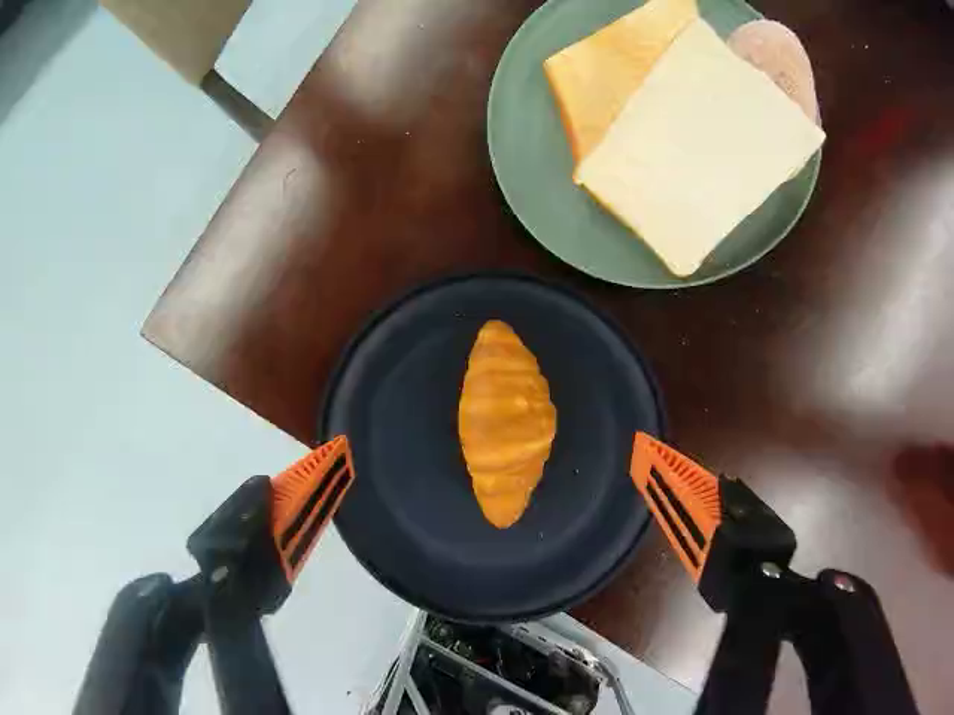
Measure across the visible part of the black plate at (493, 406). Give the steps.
Real size ≈ 25.1 cm
Opposite edges: (459, 619), (514, 278)
Size in the image = √((514 − 459)² + (619 − 278)²) = 345 px
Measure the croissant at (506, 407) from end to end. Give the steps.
Real size ≈ 13.9 cm
Opposite edges: (506, 325), (506, 526)
Size in the image = 526 − 325 = 201 px
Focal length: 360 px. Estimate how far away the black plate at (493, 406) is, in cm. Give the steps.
Depth = focal length × real size / size in the image = 360 × 25.1 / 345 = 26.2 cm
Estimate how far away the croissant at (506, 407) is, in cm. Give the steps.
Depth = focal length × real size / size in the image = 360 × 13.9 / 201 = 24.9 cm
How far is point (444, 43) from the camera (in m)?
0.290
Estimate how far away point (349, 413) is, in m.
0.269
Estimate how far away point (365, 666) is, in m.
0.982
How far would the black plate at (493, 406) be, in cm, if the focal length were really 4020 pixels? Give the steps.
Depth = focal length × real size / size in the image = 4020 × 25.1 / 345 = 292.5 cm
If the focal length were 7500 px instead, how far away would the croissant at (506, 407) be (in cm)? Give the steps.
Depth = focal length × real size / size in the image = 7500 × 13.9 / 201 = 518.7 cm
